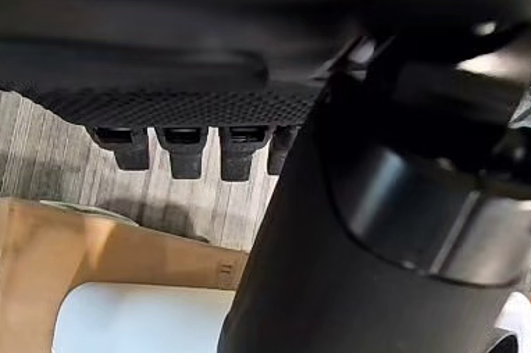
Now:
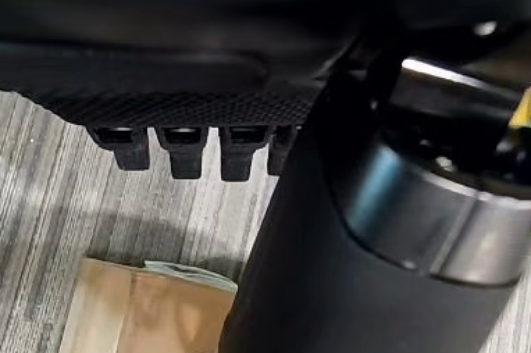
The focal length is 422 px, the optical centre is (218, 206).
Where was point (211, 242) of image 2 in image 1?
[113, 183]
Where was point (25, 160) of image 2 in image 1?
out of view
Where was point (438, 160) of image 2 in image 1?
on the gripper
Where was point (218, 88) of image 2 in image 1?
on the gripper
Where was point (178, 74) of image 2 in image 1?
on the gripper
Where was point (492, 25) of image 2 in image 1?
on the gripper
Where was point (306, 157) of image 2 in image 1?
on the gripper
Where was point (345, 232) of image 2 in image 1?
on the gripper
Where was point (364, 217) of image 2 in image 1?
on the gripper
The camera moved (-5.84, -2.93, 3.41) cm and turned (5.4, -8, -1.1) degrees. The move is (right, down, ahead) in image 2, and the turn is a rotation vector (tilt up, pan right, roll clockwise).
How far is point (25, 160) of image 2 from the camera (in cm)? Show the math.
Same point in image 1: out of view, so can't triangulate
Depth: about 50.1 cm
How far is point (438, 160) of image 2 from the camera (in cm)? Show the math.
Same point in image 1: it moves with the camera, so can't triangulate
Depth: about 5.9 cm
